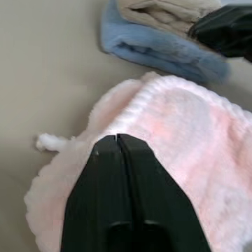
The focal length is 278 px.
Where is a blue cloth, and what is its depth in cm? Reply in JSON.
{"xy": [157, 51], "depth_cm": 30.6}
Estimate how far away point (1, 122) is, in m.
0.190
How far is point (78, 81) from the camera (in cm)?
25.6
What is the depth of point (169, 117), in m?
0.150
